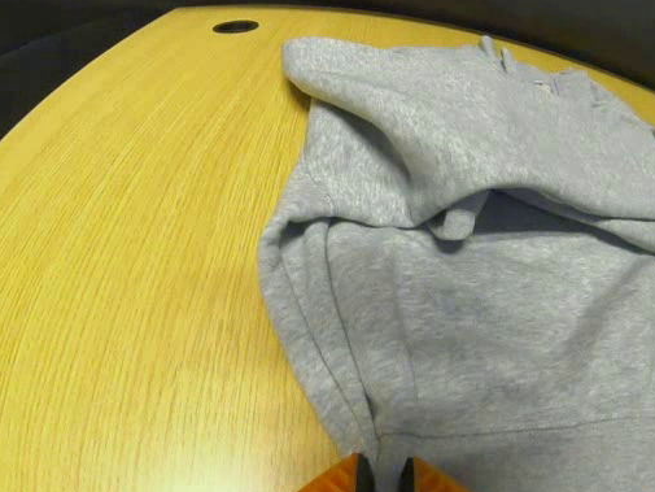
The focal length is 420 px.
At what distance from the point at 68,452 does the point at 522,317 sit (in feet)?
0.707

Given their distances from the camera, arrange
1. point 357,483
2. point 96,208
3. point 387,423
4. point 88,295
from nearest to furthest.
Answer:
point 357,483
point 387,423
point 88,295
point 96,208

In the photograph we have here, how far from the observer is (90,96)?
325 mm

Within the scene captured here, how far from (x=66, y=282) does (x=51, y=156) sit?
5.85 inches

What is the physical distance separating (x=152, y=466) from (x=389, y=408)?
0.324 feet

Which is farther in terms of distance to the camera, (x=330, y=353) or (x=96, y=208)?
(x=96, y=208)

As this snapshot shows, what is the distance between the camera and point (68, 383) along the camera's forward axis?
0.502 ft

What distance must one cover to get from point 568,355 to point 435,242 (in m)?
0.088

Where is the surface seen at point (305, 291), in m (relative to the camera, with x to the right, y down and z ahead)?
(-0.010, 0.022, 0.177)

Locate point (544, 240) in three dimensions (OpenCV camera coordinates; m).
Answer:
(0.115, -0.006, 0.200)

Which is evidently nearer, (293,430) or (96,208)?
(293,430)

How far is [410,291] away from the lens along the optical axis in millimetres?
176

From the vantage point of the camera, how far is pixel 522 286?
18.2 cm

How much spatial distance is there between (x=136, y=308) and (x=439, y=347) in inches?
5.49

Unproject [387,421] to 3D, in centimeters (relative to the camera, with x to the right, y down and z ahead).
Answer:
(2.1, 7.3, 14.0)

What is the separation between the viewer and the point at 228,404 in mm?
151

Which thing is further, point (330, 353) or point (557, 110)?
point (557, 110)

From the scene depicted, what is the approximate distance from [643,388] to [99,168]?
0.353 metres

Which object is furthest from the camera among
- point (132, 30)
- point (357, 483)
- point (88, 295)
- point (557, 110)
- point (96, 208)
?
point (132, 30)

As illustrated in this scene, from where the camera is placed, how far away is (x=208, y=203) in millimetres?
226

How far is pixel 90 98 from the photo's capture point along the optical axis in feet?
1.060

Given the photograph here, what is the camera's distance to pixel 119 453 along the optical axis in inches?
5.25

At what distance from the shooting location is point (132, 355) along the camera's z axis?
16.5 cm
